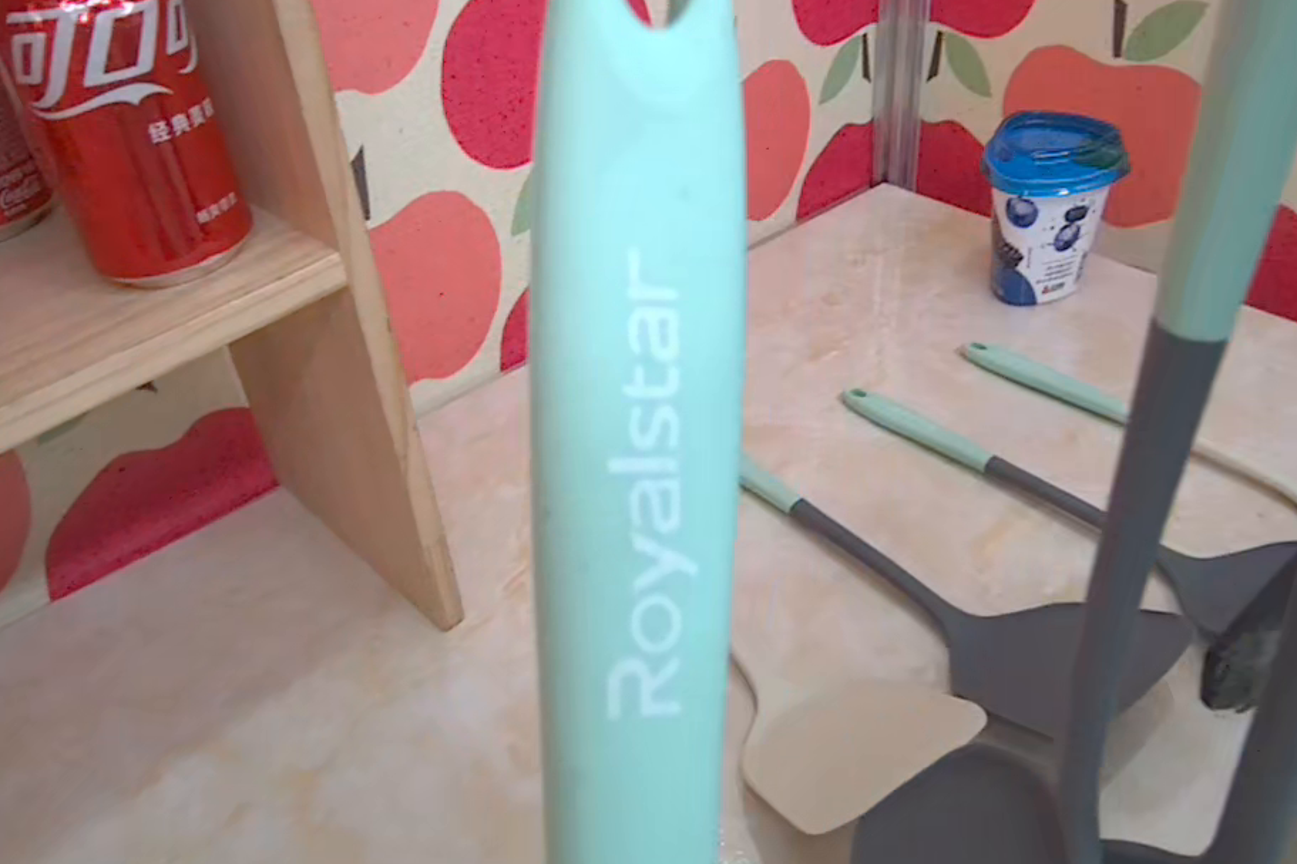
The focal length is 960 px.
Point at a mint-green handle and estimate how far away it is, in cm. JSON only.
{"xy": [638, 274], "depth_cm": 6.7}
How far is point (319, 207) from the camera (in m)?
0.39
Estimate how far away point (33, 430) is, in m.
0.33
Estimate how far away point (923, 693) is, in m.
0.42
